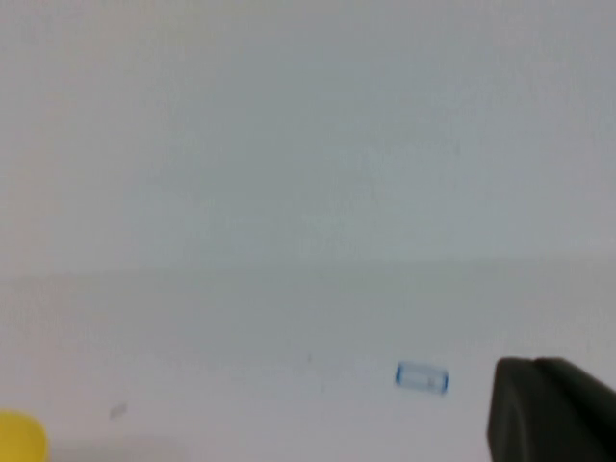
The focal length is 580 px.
Camera-to-spot at pixel <261, 161> range in meters? Digits only.
0.49

Work out how far the small blue-outlined tag seen at <423, 378> is from the spot at pixel <186, 343>. (Unit: meters) Digits only.
0.19

the spot at pixel <610, 352> further than 0.3 m from cam
yes

distance the spot at pixel <610, 352> and the spot at pixel <126, 240>
(Unit: meters) Digits only.
0.40

Where along the depth axis is the small blue-outlined tag seen at <423, 378>, counting from the camera in meters? Digits only.
0.43

